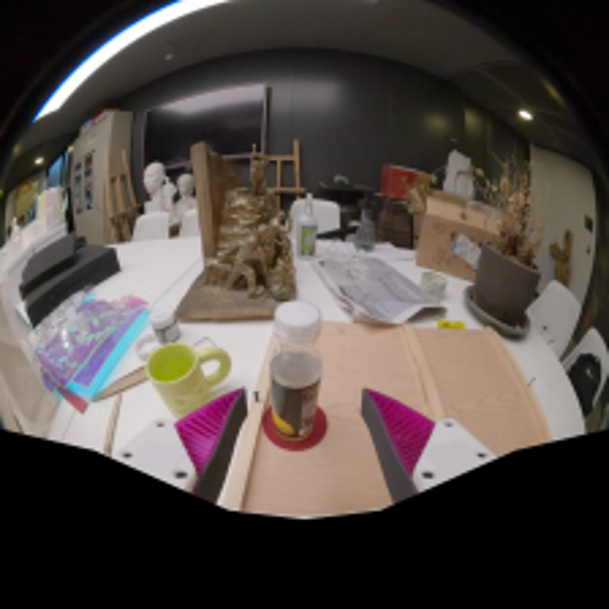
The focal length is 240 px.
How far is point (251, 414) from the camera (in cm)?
29.4
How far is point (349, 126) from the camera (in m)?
1.848
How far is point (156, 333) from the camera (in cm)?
40.9
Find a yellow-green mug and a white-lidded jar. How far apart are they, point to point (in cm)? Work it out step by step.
Yellow-green mug: pixel (188, 384), depth ≈ 25.6 cm
White-lidded jar: pixel (297, 365), depth ≈ 20.9 cm
Offset in the image plane ≈ 14.4 cm
Depth offset = 25.6 - 20.9 = 4.7 cm
Total distance = sqrt(offset in the image plane^2 + depth offset^2) = sqrt(14.4^2 + 4.7^2) = 15.1 cm
